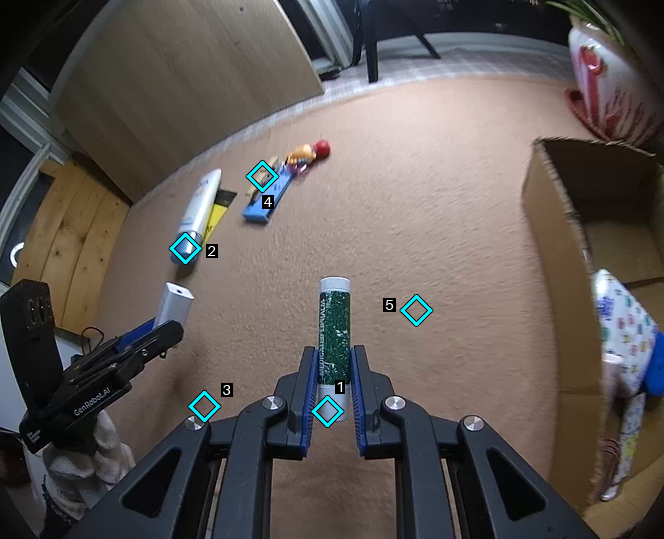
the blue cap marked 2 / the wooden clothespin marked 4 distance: 12.1 cm
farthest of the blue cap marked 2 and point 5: The blue cap marked 2
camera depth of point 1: 10.6 cm
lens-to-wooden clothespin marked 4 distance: 26.0 cm
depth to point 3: 20.6 cm
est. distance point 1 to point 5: 9.4 cm
